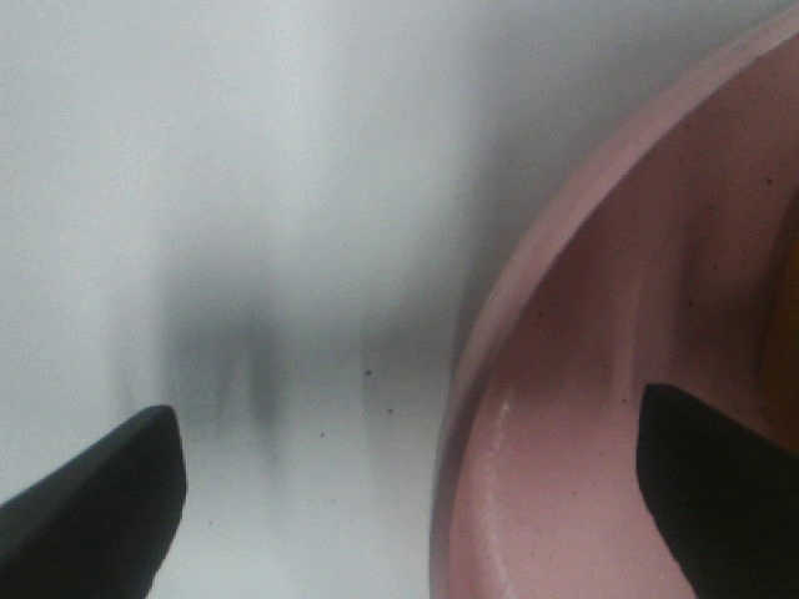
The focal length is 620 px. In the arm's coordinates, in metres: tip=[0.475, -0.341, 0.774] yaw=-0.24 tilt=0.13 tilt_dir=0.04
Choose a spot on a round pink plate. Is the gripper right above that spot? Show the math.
Round pink plate: pixel (587, 376)
Where the gripper would land: (390, 393)
Gap right in the picture: about 0.041 m
Gap up in the picture: about 0.007 m
Picture right, in the arm's axes = (cos(yaw), sin(yaw)) = (cos(-0.24), sin(-0.24)) = (0.971, -0.238)
Picture up, in the arm's axes = (-sin(yaw), cos(yaw)) = (0.238, 0.971)
Move = gap right * picture right + gap up * picture up = 0.041 * (0.971, -0.238) + 0.007 * (0.238, 0.971) = (0.041, -0.003) m
New position = tip + move = (0.475, -0.341) + (0.041, -0.003) = (0.516, -0.344) m
Length of the move = sqrt(0.041^2 + (-0.003)^2) = 0.041 m
Lined up (within 0.02 m)? 0.041 >= 0.02, so no
